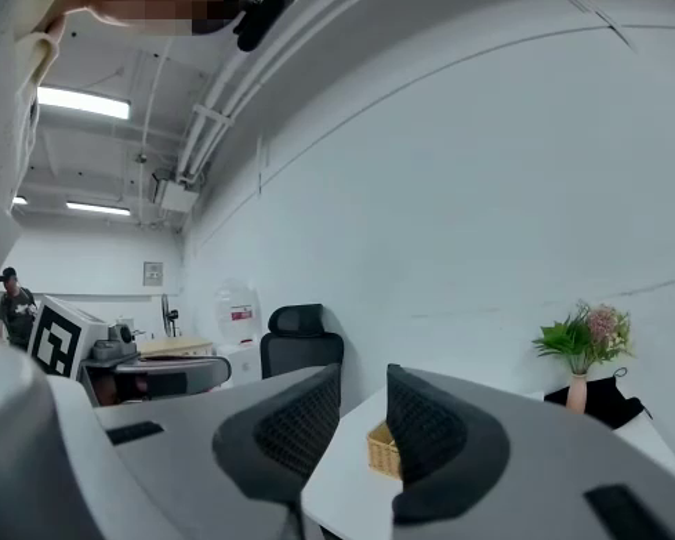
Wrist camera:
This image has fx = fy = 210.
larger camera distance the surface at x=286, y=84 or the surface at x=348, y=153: surface at x=286, y=84
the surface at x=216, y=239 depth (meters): 2.4
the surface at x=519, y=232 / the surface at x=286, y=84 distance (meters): 2.2
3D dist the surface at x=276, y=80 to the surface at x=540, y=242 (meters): 2.5
